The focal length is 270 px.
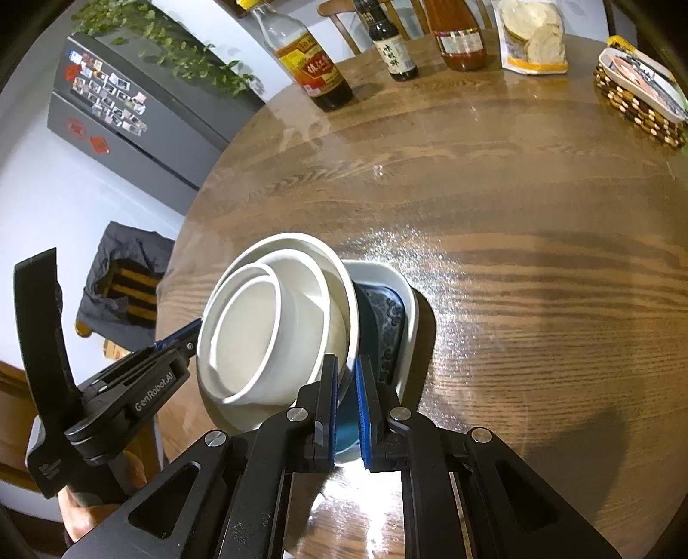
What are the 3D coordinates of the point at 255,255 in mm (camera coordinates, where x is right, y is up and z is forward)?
(-59, 26, 173)

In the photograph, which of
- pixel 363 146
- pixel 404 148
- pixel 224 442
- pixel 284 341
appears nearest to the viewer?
pixel 224 442

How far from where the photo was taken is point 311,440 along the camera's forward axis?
0.07 metres

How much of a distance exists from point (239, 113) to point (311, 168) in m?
1.22

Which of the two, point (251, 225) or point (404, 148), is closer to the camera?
point (404, 148)

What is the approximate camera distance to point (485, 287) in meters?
0.17

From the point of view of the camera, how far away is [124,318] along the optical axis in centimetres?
72.3

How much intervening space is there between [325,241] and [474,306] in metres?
0.15

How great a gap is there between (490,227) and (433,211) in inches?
2.05

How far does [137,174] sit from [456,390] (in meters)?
1.91

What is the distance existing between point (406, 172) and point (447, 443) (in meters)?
0.24

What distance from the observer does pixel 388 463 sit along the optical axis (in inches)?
2.55

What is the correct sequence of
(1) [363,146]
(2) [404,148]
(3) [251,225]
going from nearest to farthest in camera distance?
(2) [404,148] < (1) [363,146] < (3) [251,225]

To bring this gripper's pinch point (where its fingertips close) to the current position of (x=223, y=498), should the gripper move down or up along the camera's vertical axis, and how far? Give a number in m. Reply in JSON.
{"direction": "down", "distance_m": 0.017}

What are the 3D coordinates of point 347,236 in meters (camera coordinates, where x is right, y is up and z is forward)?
(0.005, 0.054, 0.245)

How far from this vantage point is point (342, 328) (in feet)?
0.44

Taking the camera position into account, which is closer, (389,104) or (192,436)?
(192,436)

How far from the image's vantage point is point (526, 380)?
0.13 meters

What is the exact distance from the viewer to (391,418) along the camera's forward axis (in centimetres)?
7.7

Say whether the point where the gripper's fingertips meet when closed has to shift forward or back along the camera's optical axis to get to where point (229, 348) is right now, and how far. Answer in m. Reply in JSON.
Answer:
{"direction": "forward", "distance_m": 0.036}

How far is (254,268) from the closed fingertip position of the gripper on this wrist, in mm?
77

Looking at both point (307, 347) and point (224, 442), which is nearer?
point (224, 442)

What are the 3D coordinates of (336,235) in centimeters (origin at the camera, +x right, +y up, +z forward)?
(-0.5, 5.6, 25.3)

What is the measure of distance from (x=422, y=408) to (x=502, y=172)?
0.677ft

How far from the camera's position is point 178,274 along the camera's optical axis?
0.41m

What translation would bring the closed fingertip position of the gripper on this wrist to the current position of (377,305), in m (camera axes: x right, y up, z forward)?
(0.025, 0.028, 0.061)

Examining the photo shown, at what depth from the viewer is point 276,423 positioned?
73 millimetres
